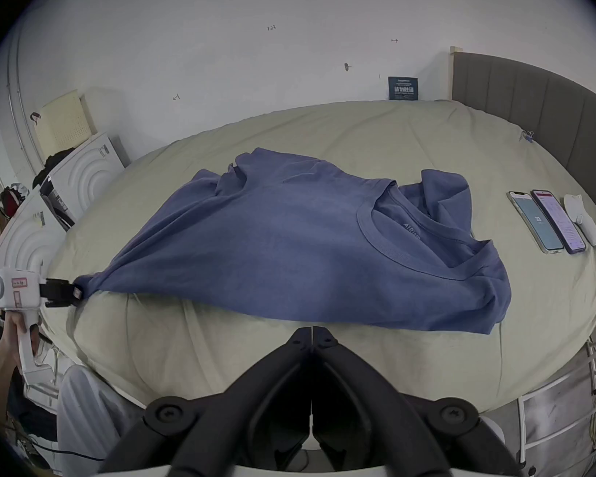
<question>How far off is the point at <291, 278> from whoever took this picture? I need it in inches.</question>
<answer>8.0 in</answer>
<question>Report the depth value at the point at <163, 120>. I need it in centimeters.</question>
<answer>101.7 cm</answer>
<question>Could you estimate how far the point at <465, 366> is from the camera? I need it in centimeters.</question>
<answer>12.1 cm</answer>
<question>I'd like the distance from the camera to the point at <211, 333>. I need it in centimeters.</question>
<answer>19.9 cm</answer>
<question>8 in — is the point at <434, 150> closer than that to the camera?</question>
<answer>no</answer>
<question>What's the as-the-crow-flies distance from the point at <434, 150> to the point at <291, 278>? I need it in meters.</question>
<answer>0.416 m</answer>
